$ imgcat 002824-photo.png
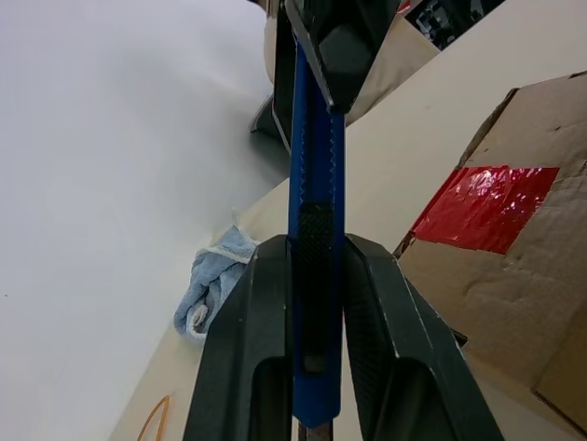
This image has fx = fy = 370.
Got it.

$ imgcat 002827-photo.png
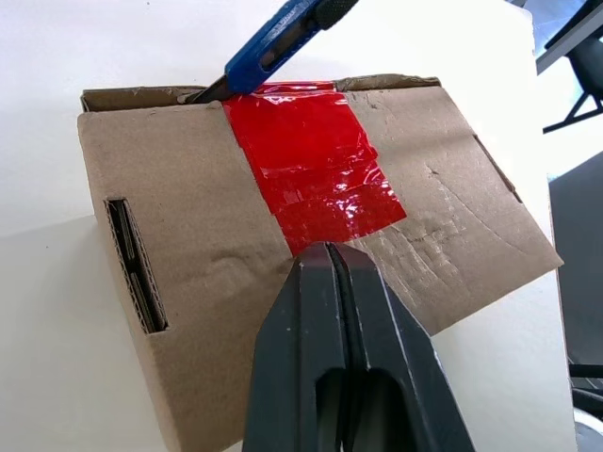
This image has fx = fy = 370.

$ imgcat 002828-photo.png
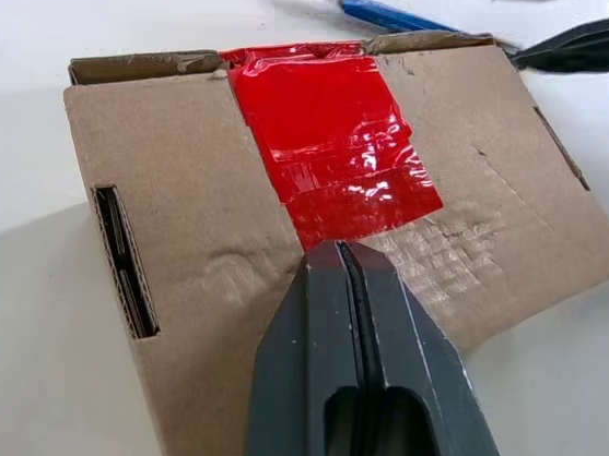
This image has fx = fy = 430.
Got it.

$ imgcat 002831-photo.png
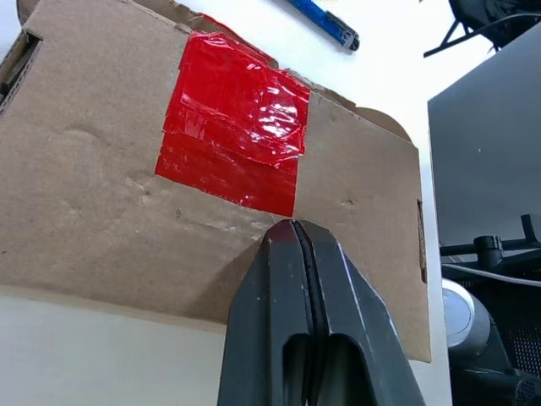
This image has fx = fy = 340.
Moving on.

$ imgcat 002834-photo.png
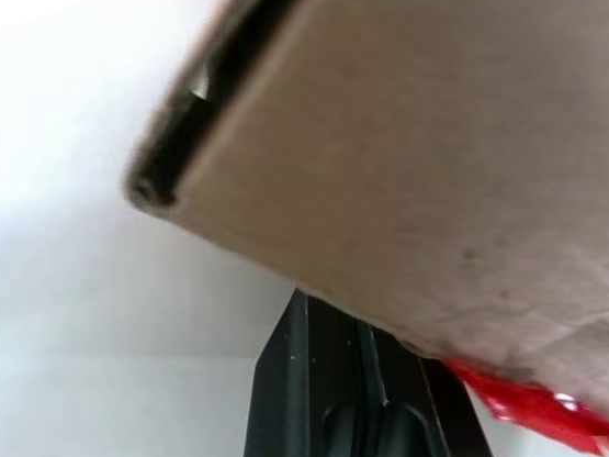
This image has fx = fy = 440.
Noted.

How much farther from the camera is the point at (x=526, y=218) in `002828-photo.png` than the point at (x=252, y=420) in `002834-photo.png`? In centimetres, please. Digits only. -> 6.5
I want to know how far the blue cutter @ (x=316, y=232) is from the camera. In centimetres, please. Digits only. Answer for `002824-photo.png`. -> 8.8
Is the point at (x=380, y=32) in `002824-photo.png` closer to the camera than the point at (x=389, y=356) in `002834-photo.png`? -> Nope
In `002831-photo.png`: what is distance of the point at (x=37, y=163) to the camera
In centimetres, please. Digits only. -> 8.0
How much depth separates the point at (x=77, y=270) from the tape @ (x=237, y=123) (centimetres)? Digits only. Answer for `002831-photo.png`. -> 3.1
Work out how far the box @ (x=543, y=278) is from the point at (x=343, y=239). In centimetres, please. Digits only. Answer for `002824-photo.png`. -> 9.2
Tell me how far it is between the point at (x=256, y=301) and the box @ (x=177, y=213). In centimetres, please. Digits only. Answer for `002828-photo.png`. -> 2.6
